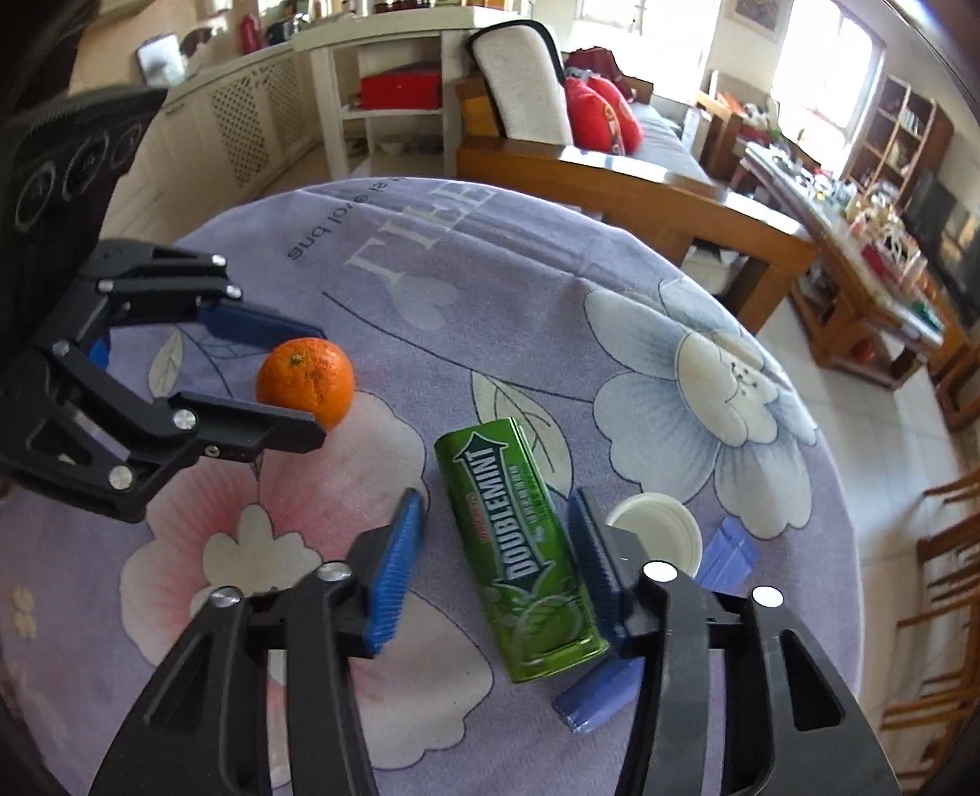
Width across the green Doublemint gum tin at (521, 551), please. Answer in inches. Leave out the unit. 1.3
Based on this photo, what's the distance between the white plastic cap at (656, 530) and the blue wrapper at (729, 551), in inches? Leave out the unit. 1.3
